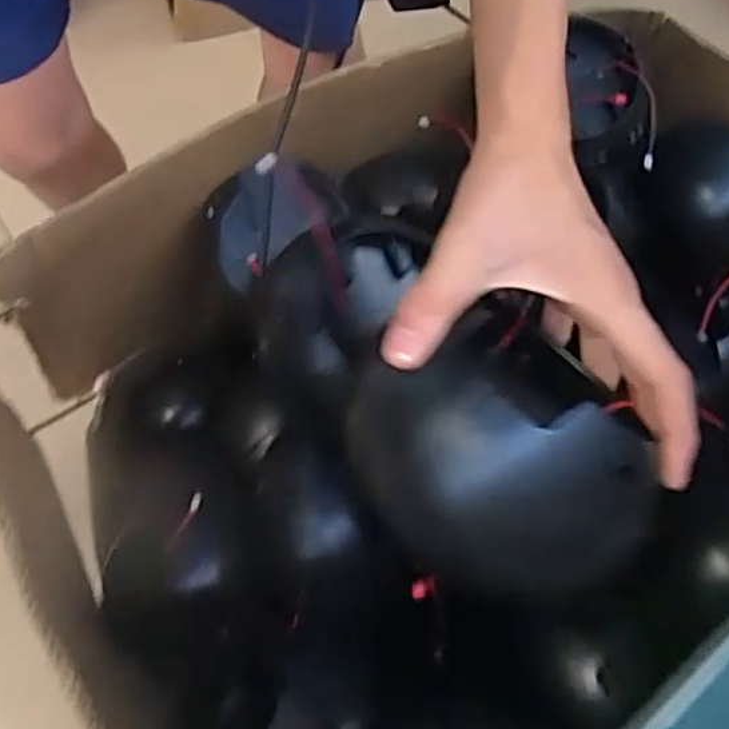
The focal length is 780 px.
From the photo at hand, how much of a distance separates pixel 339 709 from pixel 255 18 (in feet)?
1.576

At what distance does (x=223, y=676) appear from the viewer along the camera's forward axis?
57.6 cm

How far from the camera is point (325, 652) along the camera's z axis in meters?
0.506

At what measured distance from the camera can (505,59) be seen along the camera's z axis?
13.08 inches

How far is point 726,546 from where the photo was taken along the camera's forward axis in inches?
18.52

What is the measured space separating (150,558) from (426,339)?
381 millimetres

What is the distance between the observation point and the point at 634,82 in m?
0.555

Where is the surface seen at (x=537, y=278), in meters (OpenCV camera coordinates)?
(0.068, -0.037, 0.316)

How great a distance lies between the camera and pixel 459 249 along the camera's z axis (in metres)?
0.315

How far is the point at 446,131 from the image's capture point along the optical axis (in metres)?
0.607

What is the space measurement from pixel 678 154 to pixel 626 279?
34.0cm

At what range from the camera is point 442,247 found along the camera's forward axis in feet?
1.048

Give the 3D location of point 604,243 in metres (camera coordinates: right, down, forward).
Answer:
(0.101, -0.054, 0.336)

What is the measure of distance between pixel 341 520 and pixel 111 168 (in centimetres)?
47.6

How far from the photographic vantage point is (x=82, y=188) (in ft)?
2.463

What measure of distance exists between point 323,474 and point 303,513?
0.098ft

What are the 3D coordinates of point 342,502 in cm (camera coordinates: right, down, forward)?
(-1.5, 7.5, 48.5)
